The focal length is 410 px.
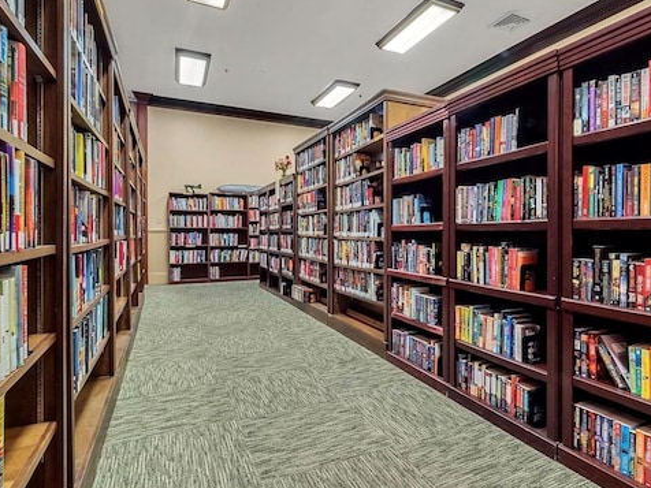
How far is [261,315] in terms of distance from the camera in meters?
4.70

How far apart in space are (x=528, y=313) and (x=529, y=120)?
39.3 inches

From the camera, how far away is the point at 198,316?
467 cm

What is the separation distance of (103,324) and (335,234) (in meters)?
2.27

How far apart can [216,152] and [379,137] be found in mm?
5406

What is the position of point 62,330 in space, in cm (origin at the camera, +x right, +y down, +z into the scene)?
(-80, 26, 131)

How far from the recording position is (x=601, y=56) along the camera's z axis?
59.9 inches

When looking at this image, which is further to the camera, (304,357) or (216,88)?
(216,88)

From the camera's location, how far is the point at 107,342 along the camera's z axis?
2.47 meters

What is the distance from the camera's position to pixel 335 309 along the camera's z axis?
422 cm

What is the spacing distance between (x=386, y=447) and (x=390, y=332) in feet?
4.23

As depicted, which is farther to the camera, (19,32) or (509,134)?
(509,134)

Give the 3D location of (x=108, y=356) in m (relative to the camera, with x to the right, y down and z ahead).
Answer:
(-1.25, 0.66, 2.49)

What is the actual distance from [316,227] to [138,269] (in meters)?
2.28

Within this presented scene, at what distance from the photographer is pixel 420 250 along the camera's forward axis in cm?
271

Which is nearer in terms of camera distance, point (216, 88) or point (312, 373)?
point (312, 373)

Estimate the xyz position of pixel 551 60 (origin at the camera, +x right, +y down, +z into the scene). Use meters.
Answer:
(0.98, -0.79, 1.70)

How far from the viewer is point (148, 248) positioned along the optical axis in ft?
24.8

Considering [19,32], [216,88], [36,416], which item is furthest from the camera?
[216,88]

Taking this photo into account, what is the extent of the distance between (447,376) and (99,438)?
69.5 inches

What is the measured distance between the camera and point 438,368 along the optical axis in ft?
8.08

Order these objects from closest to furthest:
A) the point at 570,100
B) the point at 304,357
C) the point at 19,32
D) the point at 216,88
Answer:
the point at 19,32
the point at 570,100
the point at 304,357
the point at 216,88

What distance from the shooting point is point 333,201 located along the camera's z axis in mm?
4153
